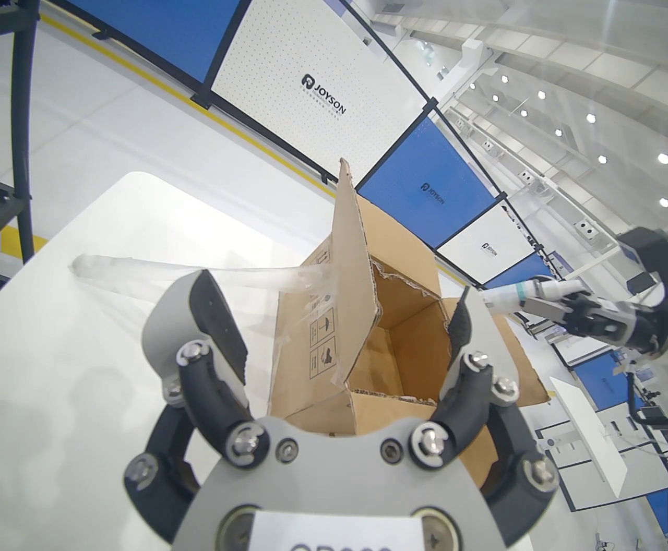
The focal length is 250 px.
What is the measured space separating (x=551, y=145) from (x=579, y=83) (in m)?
1.361

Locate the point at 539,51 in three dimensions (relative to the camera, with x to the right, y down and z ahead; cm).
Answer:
(407.9, -461.5, 457.3)

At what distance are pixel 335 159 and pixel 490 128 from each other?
5825 millimetres

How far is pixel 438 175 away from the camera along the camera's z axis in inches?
100.17

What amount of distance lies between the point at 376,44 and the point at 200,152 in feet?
4.801

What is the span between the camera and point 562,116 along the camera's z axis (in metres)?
5.031

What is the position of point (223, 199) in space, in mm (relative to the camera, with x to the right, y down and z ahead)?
(-685, -451, 1448)

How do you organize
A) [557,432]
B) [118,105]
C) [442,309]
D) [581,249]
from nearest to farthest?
[442,309], [118,105], [557,432], [581,249]

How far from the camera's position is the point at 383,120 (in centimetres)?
211.6

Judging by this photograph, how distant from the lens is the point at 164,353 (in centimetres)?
8.4

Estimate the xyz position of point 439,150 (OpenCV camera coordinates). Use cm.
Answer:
(94.3, -120.2, 235.5)

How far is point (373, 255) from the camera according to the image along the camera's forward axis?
16.92 inches

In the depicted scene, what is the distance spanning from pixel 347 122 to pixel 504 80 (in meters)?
6.313

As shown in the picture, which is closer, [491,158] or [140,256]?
[140,256]

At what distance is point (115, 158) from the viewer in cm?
113.1

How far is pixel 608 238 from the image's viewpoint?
4.735 m

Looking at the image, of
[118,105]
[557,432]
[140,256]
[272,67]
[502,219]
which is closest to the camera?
[140,256]

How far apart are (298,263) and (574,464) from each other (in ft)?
10.495

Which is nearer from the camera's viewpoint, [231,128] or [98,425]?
[98,425]

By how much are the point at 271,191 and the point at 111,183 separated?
3.111 feet

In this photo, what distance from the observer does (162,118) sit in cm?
150.8

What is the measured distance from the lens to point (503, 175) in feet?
18.153

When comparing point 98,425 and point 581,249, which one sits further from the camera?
point 581,249
